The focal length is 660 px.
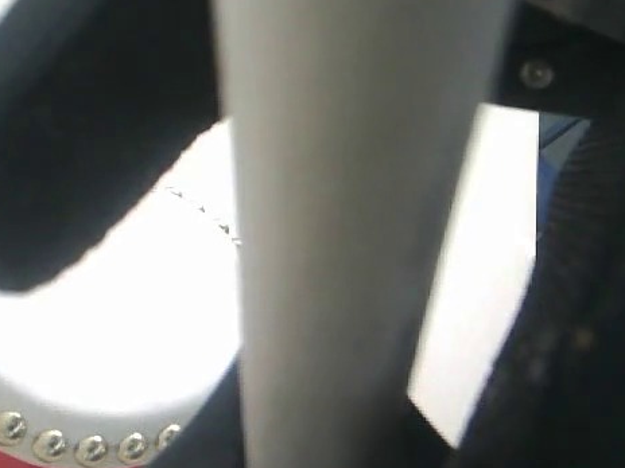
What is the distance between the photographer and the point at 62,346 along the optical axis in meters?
0.20

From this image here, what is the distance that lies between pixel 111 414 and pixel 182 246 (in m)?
0.07

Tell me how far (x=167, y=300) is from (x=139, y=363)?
0.084 ft

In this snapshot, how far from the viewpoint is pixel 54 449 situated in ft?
0.63

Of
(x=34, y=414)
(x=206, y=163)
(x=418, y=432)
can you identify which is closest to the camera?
(x=418, y=432)

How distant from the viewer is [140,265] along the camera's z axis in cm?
23.1

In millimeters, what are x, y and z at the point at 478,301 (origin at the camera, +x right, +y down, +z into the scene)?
(118, 48, 472)

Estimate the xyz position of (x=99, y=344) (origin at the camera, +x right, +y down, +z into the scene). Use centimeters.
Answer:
(-6.6, 3.5, 20.8)

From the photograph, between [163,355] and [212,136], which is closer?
[163,355]

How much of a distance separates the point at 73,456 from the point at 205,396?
42 mm

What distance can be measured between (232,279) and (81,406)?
0.232 feet

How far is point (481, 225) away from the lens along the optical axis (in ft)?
1.76

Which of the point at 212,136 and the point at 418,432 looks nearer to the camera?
the point at 418,432

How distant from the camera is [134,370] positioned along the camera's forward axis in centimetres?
20.8

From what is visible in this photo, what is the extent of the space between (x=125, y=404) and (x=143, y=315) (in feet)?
0.10

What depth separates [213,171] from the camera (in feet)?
1.48

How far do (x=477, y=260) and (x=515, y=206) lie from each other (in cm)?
10.0

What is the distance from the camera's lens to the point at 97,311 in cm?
21.4

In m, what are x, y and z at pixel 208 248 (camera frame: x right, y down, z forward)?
(-0.039, 0.005, 0.250)

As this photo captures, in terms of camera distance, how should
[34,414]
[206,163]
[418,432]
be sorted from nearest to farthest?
[418,432] < [34,414] < [206,163]

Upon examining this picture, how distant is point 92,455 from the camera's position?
0.20 metres

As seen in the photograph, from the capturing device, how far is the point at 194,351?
0.725ft
